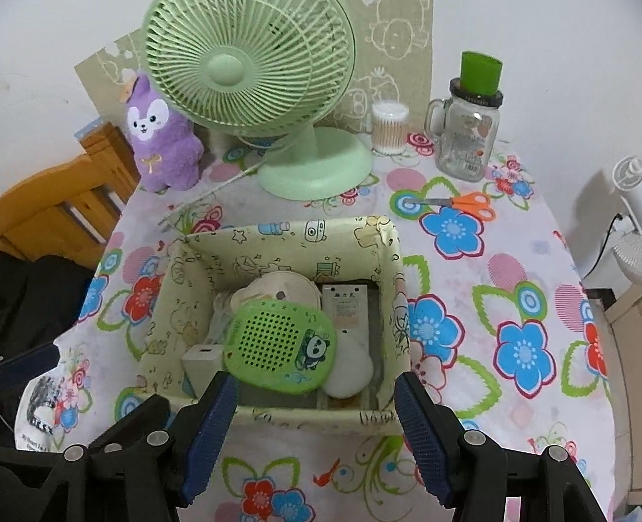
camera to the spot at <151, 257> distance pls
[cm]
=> 40.1 centimetres.
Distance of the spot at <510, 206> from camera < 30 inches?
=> Yep.
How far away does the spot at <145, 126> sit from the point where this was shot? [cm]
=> 39.4 centimetres.
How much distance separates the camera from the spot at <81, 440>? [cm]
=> 24.5 centimetres.
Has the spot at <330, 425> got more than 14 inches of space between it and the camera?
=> Nope.
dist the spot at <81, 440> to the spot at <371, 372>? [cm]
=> 37.4 centimetres.
